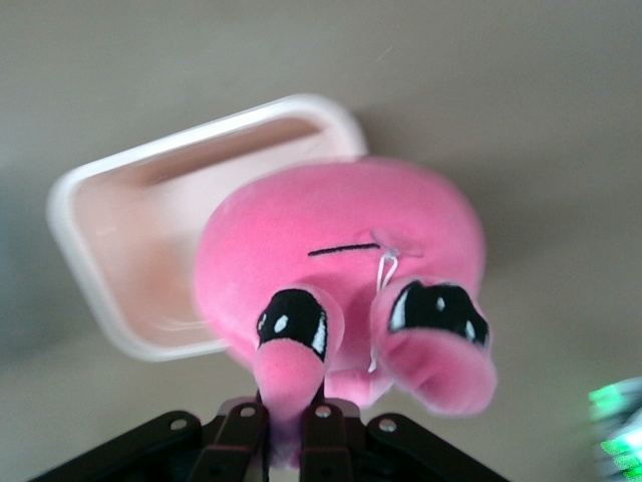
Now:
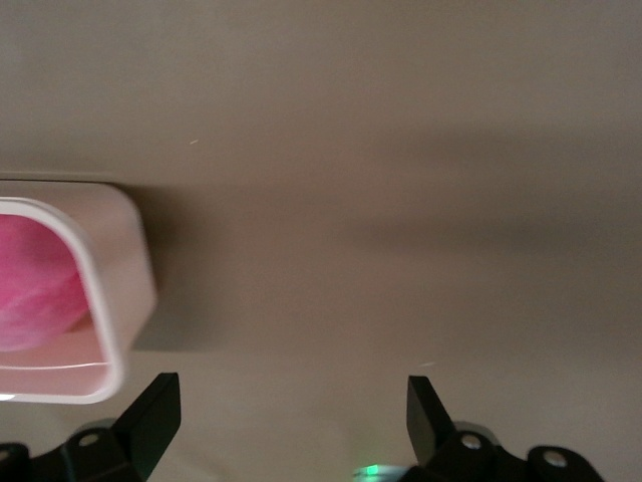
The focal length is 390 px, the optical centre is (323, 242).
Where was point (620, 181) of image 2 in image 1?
out of view
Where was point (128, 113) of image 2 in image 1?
[320, 39]
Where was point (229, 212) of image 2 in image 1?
[428, 110]
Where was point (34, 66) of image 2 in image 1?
[232, 23]
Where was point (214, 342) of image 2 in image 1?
hidden
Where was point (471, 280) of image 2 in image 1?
out of view
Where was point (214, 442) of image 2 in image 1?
hidden
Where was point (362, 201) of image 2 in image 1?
[569, 52]
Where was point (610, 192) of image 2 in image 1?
out of view
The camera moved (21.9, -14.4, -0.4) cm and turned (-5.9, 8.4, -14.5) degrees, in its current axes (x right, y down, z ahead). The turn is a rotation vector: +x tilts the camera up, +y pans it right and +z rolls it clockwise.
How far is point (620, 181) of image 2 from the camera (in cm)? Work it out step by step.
Match in image 1: out of view, so can't triangulate
Estimated depth ≈ 42.6 cm
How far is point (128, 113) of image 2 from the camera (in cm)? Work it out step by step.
Match in image 1: (320, 39)
Lens distortion: small
Corrected for the turn = (320, 39) rotated by (5.9, -8.4, 14.5) degrees = (321, -16)
Disparity in x = 321 - 128 = 193 px
Pixels from centre = 321 - 323 = -2 px
Depth = (focal length * move right - pixels from centre * move ahead) / disparity = (390 * 21.9 - (-2) * (-0.4)) / 193 = (8541 - 0.8) / 193 = 8540.2 / 193 = 44.2 cm
